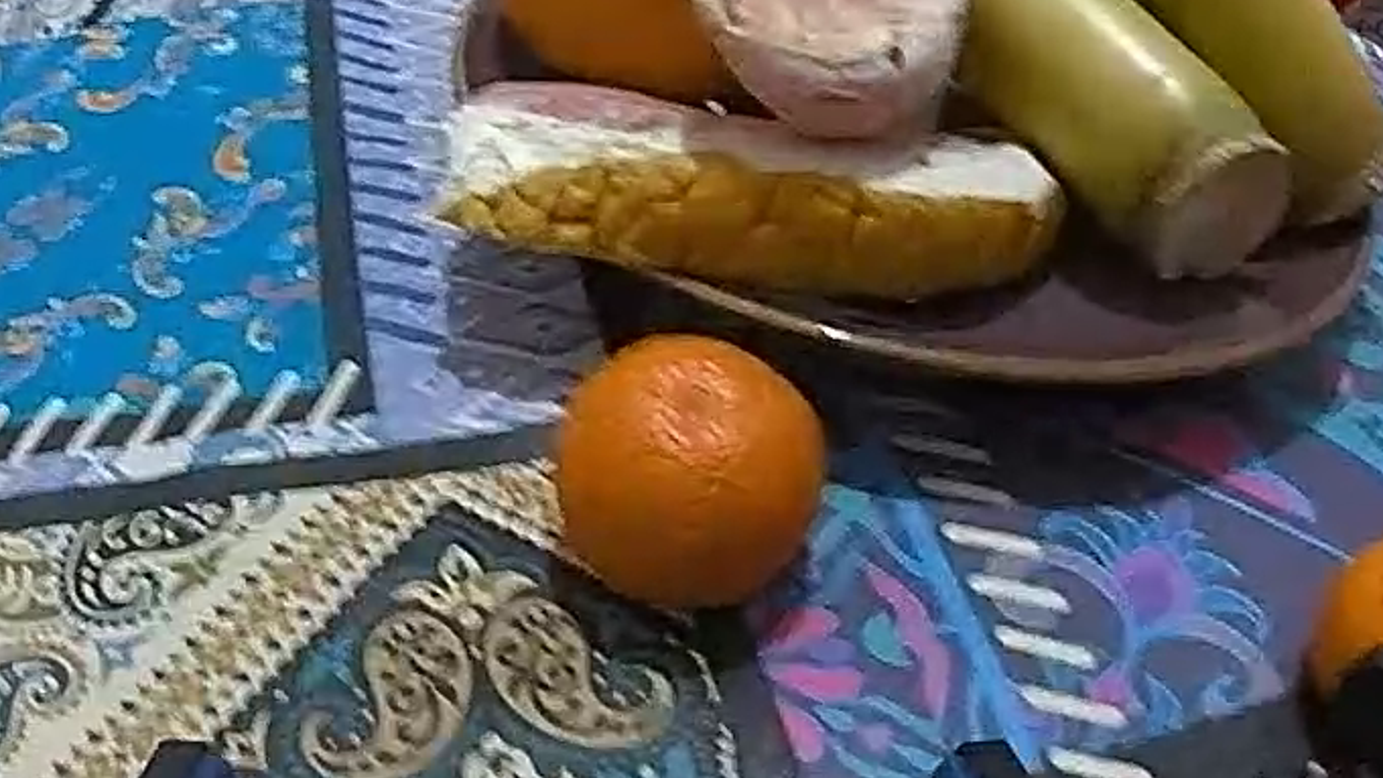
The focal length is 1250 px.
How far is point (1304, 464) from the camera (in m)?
0.20
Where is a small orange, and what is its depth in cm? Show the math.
Position in the image: (687, 447)
Opposite edges: (662, 608), (715, 341)
Apparent span = sqrt((715 - 662)**2 + (608 - 341)**2) = 272 px
True span ~ 3.6 cm
Distance = focal length * true span / apparent span = 1250 * 3.6 / 272 = 16.5 cm
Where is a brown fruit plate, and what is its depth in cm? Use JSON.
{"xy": [1093, 319], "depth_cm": 20.6}
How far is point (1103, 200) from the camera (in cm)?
20.6
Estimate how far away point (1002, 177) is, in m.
0.20
